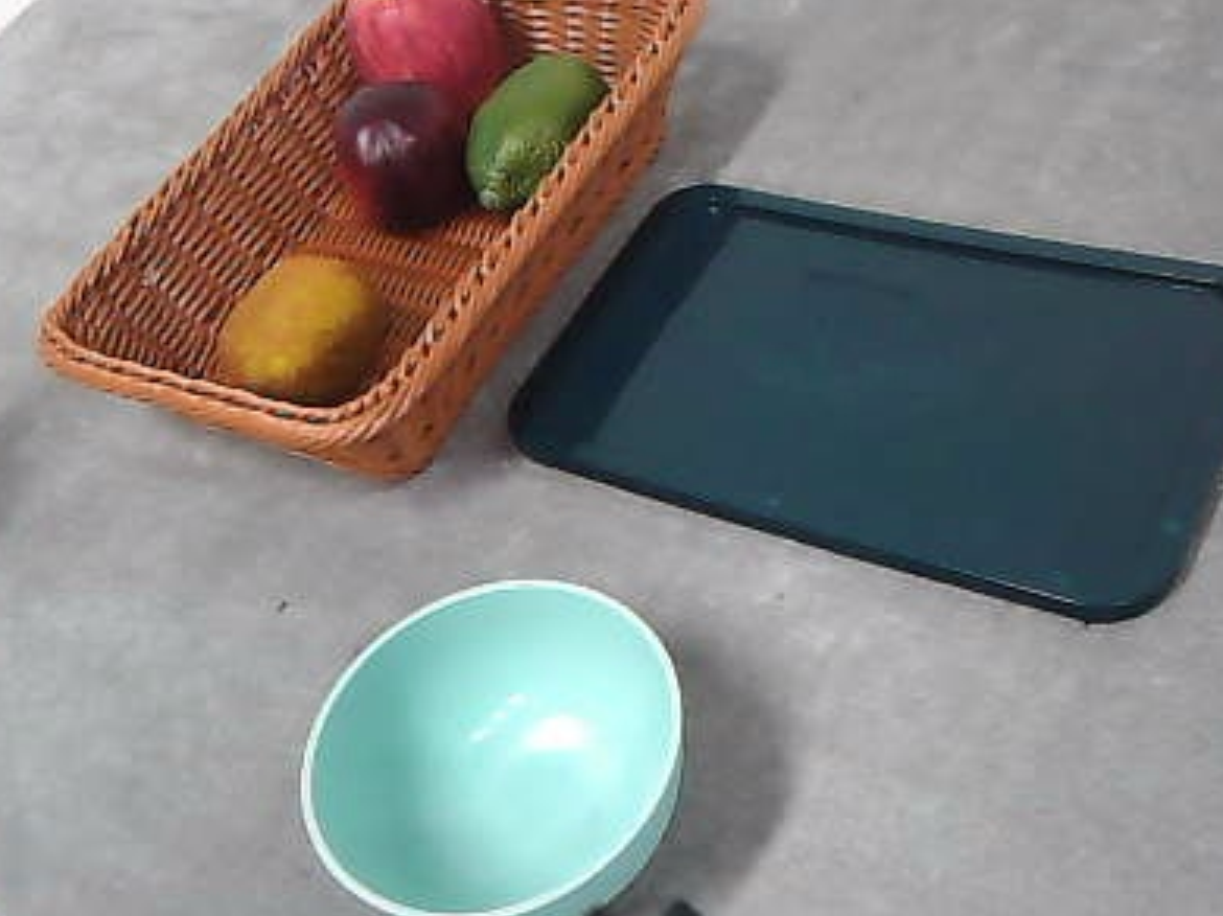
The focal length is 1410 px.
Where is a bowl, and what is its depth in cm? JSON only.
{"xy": [490, 760], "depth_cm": 48.2}
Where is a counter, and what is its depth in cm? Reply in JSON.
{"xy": [1111, 810], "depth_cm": 42.5}
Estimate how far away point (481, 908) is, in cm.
44.2
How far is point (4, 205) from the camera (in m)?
0.78
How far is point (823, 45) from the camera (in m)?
0.68
